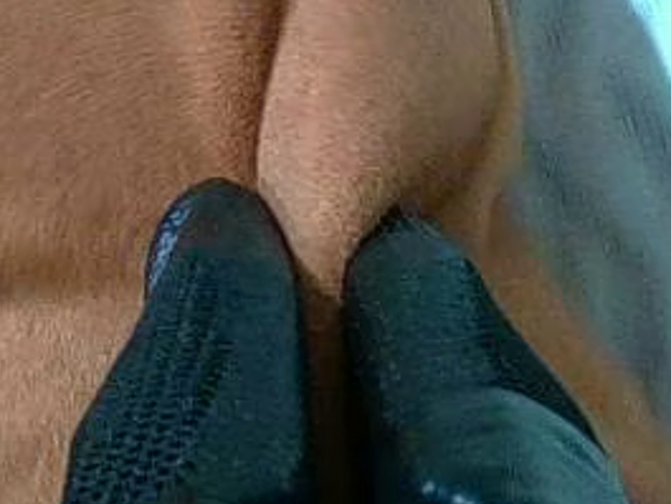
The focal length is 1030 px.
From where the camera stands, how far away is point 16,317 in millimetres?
105

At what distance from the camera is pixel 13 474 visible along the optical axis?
0.10 meters

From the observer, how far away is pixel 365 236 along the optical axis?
9.4cm

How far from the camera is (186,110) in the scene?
0.11 m

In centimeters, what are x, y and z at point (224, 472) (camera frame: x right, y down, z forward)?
(-0.7, 1.3, 6.4)

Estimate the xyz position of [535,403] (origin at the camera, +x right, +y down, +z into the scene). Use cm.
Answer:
(1.3, 1.0, 6.9)

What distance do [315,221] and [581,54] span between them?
76 millimetres

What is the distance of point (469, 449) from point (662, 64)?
9.9 cm

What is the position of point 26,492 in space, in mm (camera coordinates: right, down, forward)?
(-29, 23, 97)

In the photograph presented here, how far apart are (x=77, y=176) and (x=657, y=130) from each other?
0.08 meters

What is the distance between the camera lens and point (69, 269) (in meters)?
0.11

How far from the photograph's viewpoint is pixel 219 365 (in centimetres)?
7.1

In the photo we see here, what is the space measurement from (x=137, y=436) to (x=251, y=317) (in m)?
0.01

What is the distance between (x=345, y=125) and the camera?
98 millimetres

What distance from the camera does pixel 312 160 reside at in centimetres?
9.7

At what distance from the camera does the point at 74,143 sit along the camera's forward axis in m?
0.11

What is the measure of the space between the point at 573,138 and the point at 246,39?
63mm
